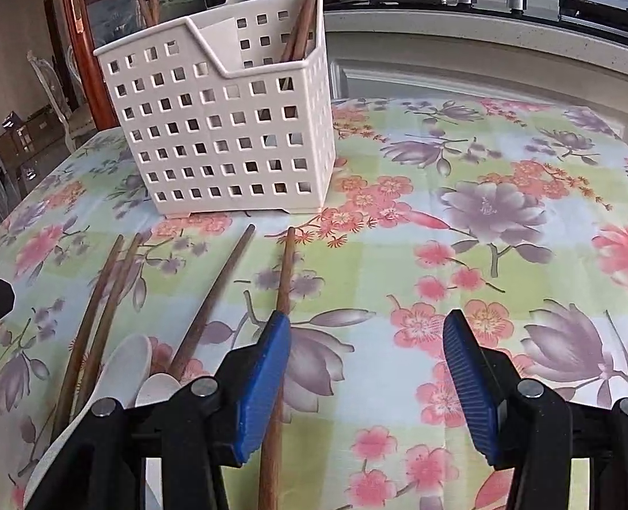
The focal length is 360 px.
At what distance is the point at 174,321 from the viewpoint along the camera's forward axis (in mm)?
199

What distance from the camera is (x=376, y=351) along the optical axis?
165mm

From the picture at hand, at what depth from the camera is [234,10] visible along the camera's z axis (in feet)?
0.724

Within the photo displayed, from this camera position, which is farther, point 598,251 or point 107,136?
point 107,136

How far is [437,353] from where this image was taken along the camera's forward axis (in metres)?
0.158

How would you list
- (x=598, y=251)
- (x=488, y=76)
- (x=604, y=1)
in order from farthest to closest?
(x=604, y=1) > (x=488, y=76) > (x=598, y=251)

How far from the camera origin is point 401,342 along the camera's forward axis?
0.167 metres

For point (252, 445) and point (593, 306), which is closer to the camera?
point (252, 445)

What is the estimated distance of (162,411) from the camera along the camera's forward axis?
0.257 ft

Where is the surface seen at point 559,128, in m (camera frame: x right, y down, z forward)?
(0.272, -0.141, 0.310)

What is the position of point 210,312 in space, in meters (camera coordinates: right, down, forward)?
(-0.061, 0.033, 0.200)

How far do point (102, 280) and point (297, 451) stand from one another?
0.191 metres

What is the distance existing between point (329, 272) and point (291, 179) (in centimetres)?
6.9

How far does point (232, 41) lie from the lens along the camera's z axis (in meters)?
0.230

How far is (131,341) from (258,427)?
0.121 m

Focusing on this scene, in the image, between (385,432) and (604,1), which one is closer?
(385,432)

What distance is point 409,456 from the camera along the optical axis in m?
0.125

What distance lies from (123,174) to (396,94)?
52.1 cm

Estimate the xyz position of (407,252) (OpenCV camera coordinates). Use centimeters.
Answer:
(5.6, -0.1, 20.9)

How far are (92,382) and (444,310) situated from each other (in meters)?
0.206

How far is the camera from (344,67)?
2.219ft

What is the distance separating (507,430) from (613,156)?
353 millimetres

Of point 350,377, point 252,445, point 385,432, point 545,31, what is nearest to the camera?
point 252,445
